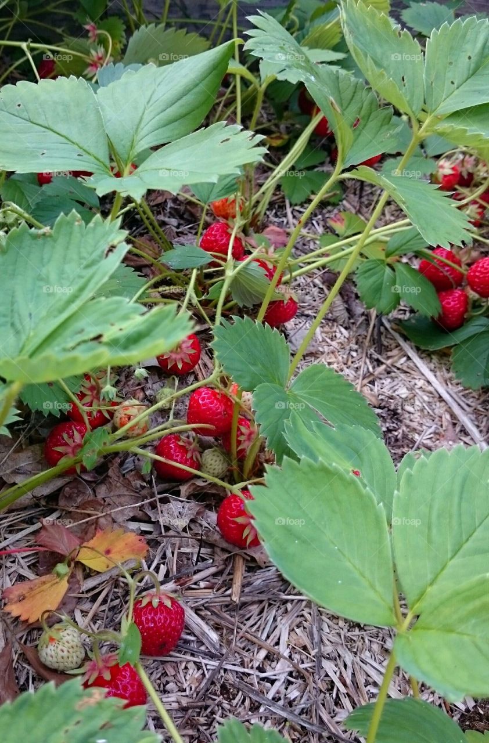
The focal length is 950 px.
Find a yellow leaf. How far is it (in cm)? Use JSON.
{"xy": [111, 549], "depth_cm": 50.2}
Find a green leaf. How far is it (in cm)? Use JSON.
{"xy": [189, 161], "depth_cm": 45.5}
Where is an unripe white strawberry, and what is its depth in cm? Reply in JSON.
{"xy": [61, 648], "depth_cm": 45.5}
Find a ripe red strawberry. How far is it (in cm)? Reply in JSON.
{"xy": [158, 623], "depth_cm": 46.4}
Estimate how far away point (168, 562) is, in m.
0.52
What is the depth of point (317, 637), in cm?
50.6
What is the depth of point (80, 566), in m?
0.51
